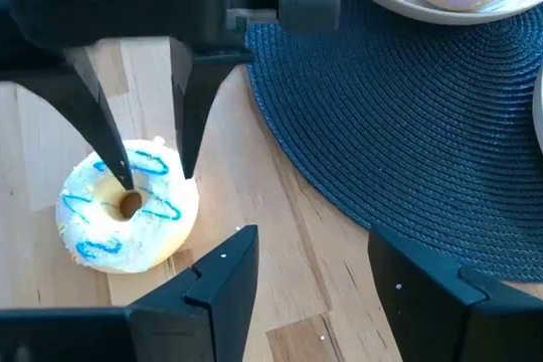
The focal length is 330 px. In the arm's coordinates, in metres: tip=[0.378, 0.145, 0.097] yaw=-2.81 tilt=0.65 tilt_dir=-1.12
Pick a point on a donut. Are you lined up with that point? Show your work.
Donut: at (167, 223)
Where the gripper would land if it went straight down: (319, 258)
Gap right in the image ≈ -0.088 m
Gap up in the image ≈ 0.018 m
Image right, in the arm's axes = (cos(yaw), sin(yaw)) = (cos(-2.81), sin(-2.81)) = (-0.946, -0.326)
Image up, in the arm's axes = (-sin(yaw), cos(yaw)) = (0.326, -0.946)
Move = gap right × image right + gap up × image up = -0.088 × (-0.946, -0.326) + 0.018 × (0.326, -0.946) = (0.089, 0.012) m
Goal = tip + move = (0.378, 0.145) + (0.089, 0.012) = (0.467, 0.157) m
Distance to move = √(0.089² + 0.012²) = 0.090 m
Lined up (within 0.02 m)? 0.090 ≥ 0.02, so no
